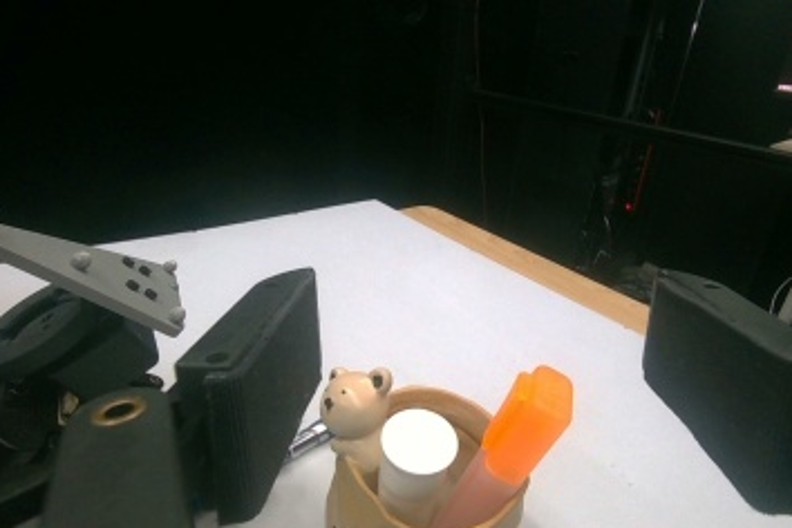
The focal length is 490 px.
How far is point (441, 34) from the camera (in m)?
1.376
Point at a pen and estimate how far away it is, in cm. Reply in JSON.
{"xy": [312, 437], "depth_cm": 28.3}
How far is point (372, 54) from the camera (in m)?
1.241
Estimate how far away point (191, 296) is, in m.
0.419
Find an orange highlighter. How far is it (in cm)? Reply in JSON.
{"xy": [533, 419], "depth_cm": 15.8}
